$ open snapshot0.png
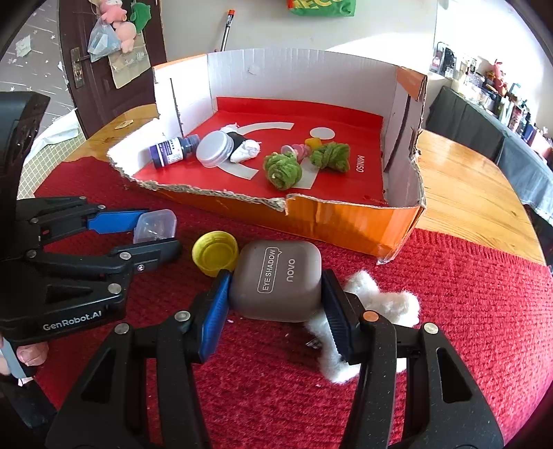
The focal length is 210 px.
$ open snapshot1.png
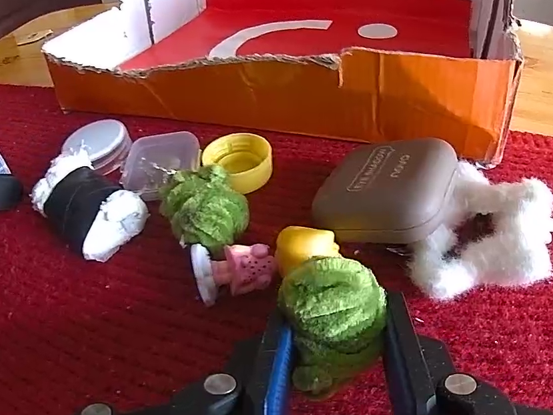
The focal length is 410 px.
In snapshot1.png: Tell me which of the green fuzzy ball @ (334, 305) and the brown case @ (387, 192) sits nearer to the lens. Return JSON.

{"value": "green fuzzy ball"}

